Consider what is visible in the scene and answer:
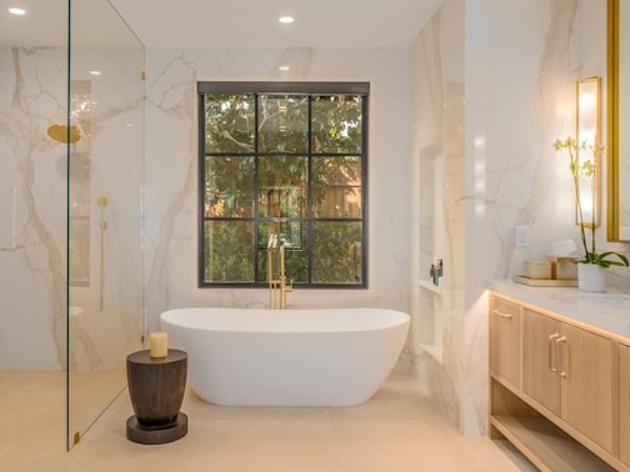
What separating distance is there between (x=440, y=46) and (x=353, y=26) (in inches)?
28.8

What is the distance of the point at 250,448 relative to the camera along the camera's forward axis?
2.95m

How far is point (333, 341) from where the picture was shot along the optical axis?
344cm

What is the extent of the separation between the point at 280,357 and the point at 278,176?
5.73 feet

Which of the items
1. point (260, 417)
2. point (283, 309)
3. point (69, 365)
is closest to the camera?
point (69, 365)

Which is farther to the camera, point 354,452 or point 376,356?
point 376,356

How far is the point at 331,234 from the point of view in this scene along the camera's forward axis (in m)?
4.64

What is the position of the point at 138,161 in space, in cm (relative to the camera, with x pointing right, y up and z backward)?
(-141, 59, -419)

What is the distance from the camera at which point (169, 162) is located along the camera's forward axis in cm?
446

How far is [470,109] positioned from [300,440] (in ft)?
7.11

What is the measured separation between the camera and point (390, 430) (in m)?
3.29

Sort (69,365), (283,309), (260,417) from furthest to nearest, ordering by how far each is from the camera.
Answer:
(283,309) > (260,417) > (69,365)

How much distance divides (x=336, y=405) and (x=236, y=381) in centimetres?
70

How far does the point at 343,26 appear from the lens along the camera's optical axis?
4.02 m

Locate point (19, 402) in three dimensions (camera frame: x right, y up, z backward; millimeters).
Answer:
(-2063, -1165, -3655)

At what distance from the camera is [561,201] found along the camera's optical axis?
10.7ft

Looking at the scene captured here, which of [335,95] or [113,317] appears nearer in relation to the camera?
[113,317]

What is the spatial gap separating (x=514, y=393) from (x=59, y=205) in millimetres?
3696

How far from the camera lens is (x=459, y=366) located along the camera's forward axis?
10.8 ft

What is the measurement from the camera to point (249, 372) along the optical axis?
11.5 ft

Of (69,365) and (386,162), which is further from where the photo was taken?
(386,162)

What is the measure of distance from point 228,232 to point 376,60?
6.33 feet

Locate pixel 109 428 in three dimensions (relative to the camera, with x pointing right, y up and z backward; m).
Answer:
(-1.25, -1.17, -3.20)
